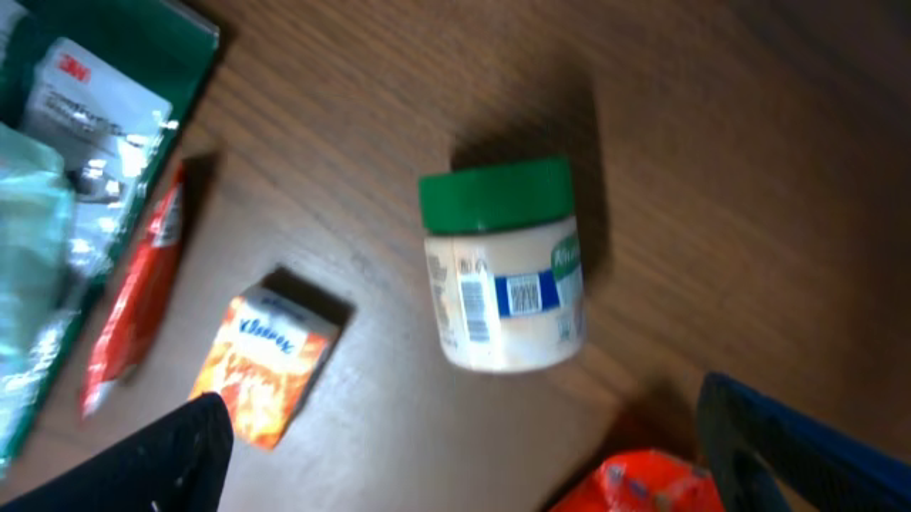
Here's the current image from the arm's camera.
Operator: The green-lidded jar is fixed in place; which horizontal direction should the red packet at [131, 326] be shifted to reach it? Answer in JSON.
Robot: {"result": "right"}
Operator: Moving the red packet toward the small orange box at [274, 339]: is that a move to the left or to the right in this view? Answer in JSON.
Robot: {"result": "right"}
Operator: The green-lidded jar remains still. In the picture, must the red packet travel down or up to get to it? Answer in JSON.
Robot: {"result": "up"}
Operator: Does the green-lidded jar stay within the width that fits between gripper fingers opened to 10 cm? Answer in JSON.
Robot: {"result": true}
